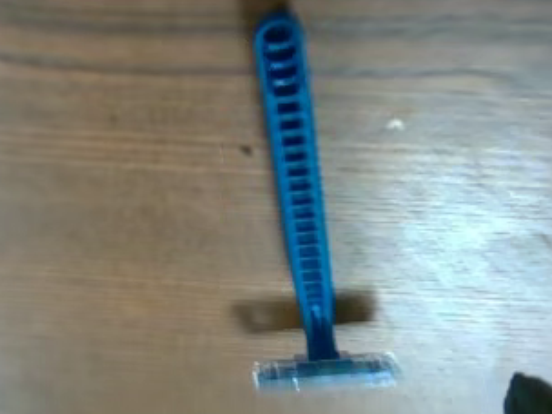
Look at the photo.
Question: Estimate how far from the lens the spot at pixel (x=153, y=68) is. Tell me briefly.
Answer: Around 14.3 cm.

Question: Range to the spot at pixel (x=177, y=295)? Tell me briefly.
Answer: Depth: 18.6 cm.

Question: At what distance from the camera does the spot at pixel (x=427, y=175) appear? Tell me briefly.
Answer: Roughly 16.3 cm.

